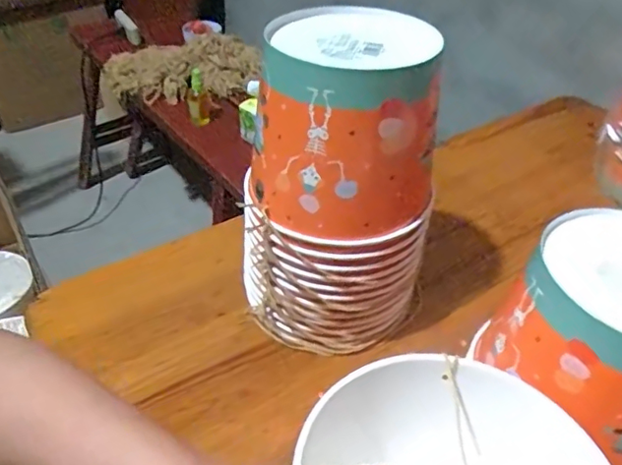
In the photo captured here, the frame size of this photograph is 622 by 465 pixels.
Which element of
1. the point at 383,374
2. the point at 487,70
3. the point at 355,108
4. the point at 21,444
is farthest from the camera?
the point at 487,70

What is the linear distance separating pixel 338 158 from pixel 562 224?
0.572ft

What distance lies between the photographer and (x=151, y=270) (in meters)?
0.561

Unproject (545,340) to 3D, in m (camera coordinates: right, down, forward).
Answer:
(0.156, 0.072, 0.378)

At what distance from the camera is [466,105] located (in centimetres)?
104.0

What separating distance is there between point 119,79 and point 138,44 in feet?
0.762

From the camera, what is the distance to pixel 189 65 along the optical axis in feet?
4.269

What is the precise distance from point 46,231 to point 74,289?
3.801 feet

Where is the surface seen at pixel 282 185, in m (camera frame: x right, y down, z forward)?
(-0.022, -0.036, 0.417)

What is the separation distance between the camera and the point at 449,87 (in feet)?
3.519

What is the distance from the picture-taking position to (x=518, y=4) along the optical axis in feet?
3.118

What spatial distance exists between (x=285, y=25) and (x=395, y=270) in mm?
220

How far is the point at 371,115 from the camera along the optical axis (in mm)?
376

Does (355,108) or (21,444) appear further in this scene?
(355,108)

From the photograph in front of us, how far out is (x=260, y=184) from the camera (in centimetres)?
43.7

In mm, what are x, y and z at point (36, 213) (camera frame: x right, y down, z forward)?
(-806, -55, 1574)

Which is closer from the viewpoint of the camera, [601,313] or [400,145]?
[601,313]

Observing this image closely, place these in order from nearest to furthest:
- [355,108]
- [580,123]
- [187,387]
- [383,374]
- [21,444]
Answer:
[21,444]
[383,374]
[355,108]
[187,387]
[580,123]

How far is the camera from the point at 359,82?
0.360 meters

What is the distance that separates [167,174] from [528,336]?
1583 millimetres

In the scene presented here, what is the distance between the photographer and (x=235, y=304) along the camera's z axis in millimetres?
534

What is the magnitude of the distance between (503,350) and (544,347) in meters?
0.040

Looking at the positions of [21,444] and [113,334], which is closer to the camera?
[21,444]
